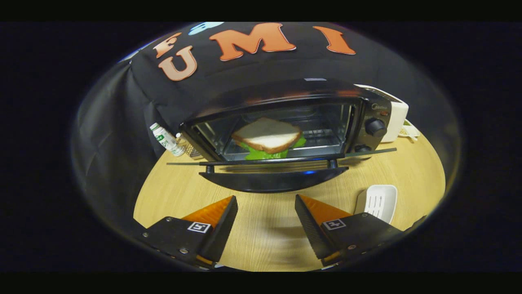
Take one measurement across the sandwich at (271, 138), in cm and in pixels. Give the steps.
Physical span ≈ 11.1 cm
Endpoints: (248, 150), (296, 126)
Span in the image = √((296 - 248)² + (150 - 126)²) = 54 px
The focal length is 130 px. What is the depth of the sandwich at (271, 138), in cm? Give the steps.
Distance = focal length · physical span / span in the image = 130 · 11.1 / 54 = 26.7 cm
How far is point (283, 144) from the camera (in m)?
0.235
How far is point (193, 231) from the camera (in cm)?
6.3
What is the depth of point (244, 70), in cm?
51.3
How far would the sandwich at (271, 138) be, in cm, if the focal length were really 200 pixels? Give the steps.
Distance = focal length · physical span / span in the image = 200 · 11.1 / 54 = 41.1 cm
